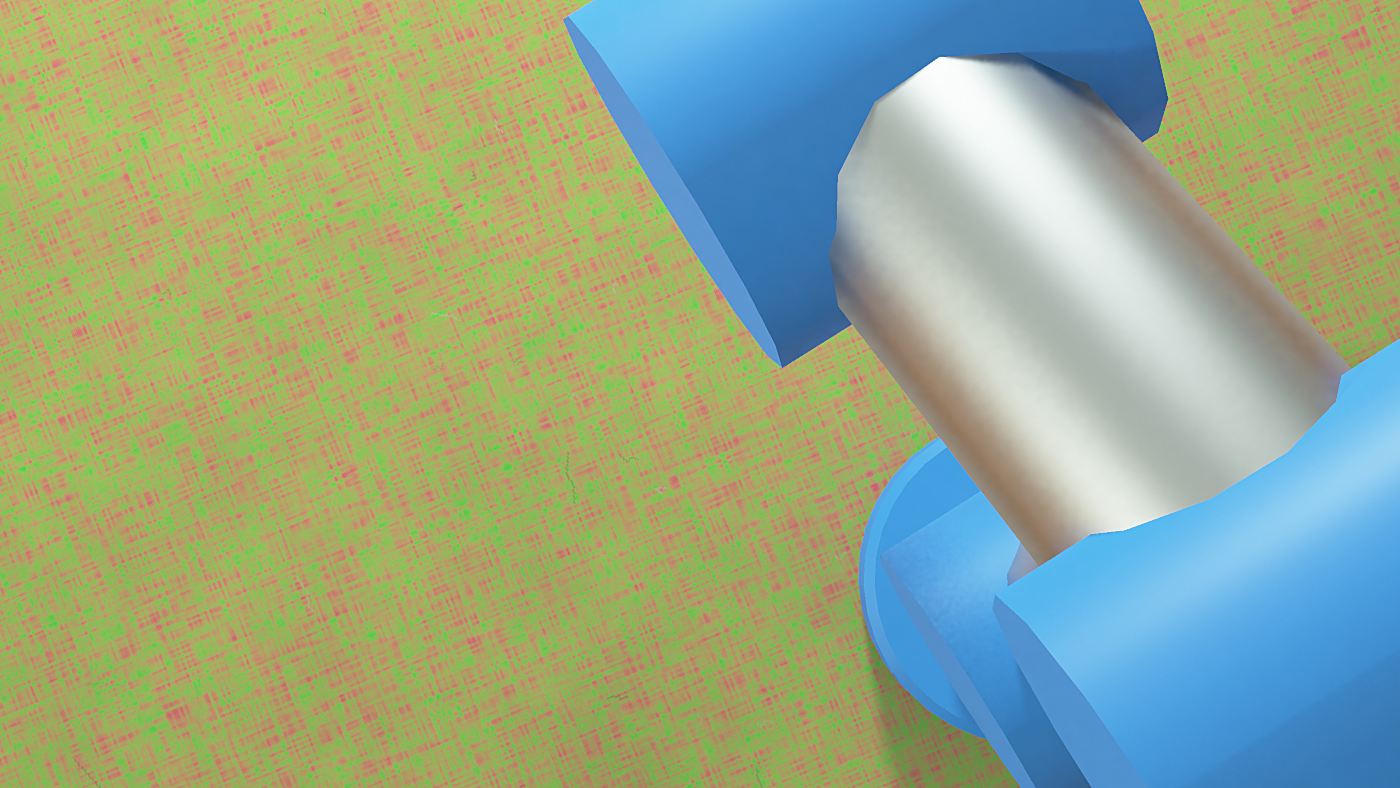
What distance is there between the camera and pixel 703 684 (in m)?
0.832

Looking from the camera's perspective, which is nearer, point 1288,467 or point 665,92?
point 1288,467

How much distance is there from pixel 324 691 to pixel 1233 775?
540 millimetres

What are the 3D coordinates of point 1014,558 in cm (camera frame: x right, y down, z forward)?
(9.5, 5.0, 61.5)

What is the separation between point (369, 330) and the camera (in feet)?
2.752

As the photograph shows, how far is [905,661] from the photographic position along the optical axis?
0.797 m

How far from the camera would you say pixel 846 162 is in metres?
0.446

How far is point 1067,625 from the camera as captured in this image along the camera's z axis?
37.7cm

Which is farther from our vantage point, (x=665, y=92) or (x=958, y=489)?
(x=958, y=489)

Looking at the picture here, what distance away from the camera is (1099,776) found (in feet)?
1.380

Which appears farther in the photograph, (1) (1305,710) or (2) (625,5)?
(2) (625,5)

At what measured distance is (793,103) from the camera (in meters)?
0.442

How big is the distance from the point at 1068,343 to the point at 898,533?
0.397 meters

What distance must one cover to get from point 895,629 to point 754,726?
7.7cm

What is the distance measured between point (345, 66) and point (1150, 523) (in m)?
0.534

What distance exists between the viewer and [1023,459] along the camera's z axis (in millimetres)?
416

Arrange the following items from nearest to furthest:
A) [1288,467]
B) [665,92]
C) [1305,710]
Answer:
[1305,710], [1288,467], [665,92]

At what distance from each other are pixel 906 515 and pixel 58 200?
373 mm

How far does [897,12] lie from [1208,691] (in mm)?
167

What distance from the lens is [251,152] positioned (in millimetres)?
842

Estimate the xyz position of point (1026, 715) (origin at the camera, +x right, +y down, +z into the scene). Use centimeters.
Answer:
(9.7, 9.6, 60.5)

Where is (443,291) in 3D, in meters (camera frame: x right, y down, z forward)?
(-0.106, -0.042, 0.840)

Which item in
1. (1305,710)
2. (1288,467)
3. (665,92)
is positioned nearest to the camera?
(1305,710)
